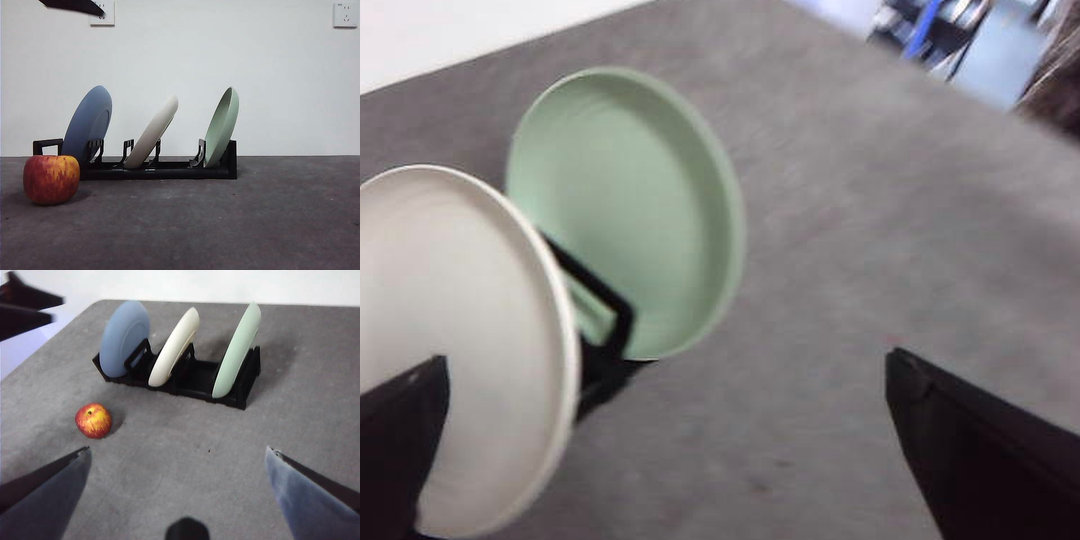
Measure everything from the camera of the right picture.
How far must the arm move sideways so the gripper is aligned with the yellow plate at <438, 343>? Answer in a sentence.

Measured left/right from the fingertips, the yellow plate at <438, 343> sits 5.5 in to the left.

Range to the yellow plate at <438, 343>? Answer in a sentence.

The yellow plate at <438, 343> lies at roughly 15.4 in from the camera.

